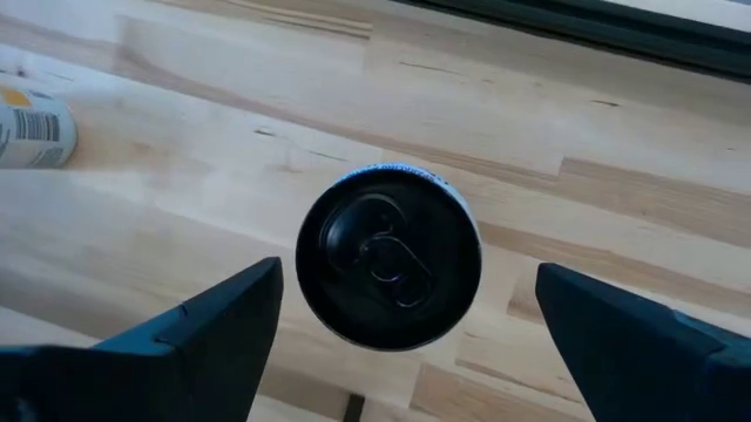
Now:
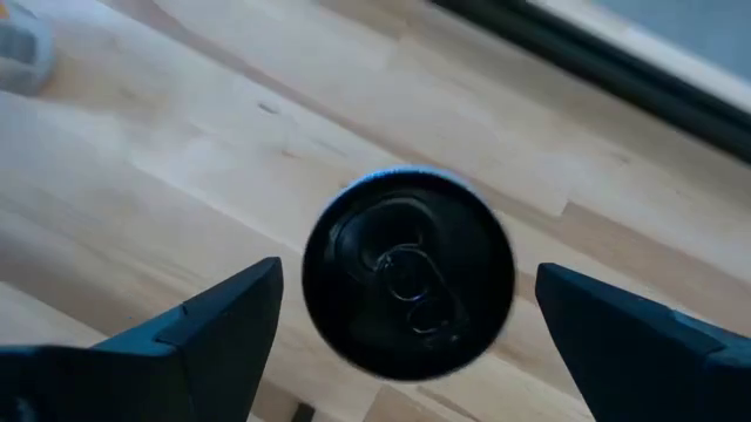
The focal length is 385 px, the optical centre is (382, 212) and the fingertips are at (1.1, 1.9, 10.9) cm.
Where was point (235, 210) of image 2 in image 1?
[253, 230]
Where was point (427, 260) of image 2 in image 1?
[401, 244]
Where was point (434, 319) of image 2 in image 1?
[415, 294]
